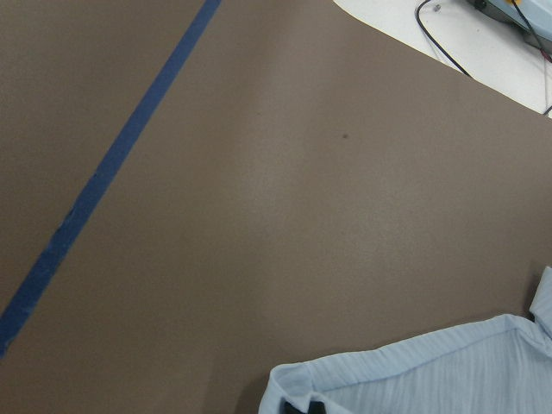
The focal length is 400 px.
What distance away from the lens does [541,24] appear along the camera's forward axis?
0.554m

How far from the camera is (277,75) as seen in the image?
0.902 feet

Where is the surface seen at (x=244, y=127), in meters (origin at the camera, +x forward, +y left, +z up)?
(0.250, 0.020, 0.051)

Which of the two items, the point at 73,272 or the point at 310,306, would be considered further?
the point at 310,306

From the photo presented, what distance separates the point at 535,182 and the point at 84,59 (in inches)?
12.98

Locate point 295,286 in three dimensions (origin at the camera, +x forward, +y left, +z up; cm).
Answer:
(21.8, -1.0, -4.2)

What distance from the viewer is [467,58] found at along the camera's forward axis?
527 mm

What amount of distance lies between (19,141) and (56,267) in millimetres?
71

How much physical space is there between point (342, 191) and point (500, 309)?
12.5cm

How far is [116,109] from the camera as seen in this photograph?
0.749ft

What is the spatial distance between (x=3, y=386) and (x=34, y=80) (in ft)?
0.513

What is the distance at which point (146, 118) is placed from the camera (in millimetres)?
232

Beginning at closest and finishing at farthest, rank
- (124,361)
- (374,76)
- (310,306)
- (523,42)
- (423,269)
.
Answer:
1. (124,361)
2. (310,306)
3. (423,269)
4. (374,76)
5. (523,42)

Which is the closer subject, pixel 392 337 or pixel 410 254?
pixel 392 337

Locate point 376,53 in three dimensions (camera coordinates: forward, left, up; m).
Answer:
(0.315, -0.078, 0.122)

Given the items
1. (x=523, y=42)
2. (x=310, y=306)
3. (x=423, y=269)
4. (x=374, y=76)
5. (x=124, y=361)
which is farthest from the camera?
(x=523, y=42)

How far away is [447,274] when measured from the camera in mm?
252

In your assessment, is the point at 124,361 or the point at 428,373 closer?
the point at 124,361

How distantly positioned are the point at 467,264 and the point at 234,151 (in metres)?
0.166

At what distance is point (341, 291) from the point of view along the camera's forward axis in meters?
0.225

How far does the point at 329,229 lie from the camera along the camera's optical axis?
23.9 cm

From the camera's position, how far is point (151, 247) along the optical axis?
0.204m

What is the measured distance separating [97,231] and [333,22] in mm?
236
